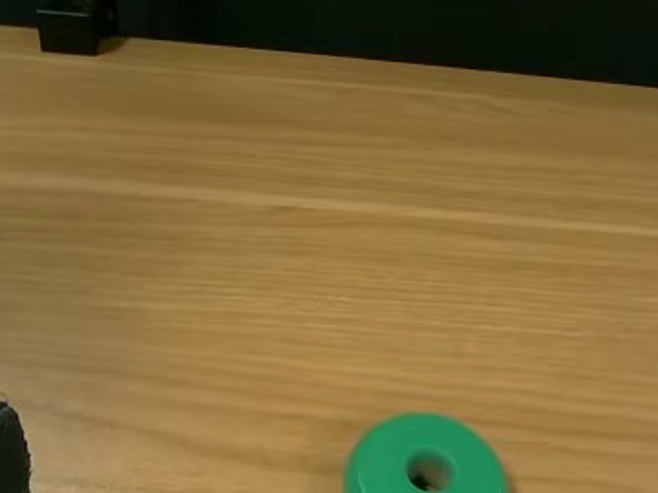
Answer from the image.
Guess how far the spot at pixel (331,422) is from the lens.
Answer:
11.5 inches
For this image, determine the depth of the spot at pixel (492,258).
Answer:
15.2 inches
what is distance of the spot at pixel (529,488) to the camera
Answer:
10.7 inches
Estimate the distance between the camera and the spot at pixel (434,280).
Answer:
14.5 inches
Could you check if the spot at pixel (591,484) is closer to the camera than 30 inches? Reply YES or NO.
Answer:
YES
